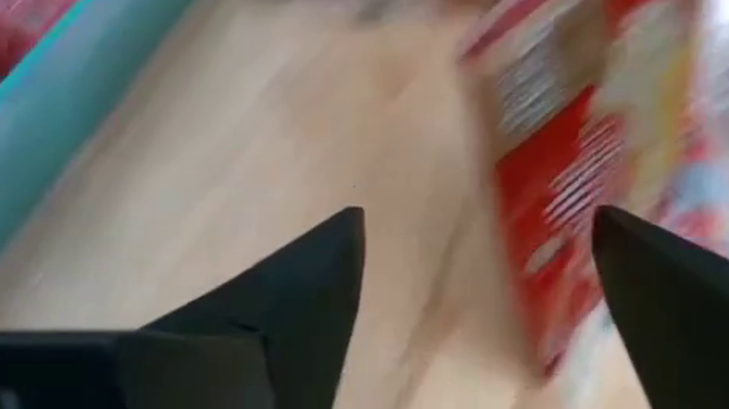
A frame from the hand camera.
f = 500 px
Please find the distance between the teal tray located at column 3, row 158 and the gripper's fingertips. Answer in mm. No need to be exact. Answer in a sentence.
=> From the fingertips, the distance to the teal tray located at column 3, row 158 comes to 113 millimeters.
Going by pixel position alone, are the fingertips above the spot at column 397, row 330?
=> Yes.
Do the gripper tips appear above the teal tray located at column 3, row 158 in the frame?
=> No.
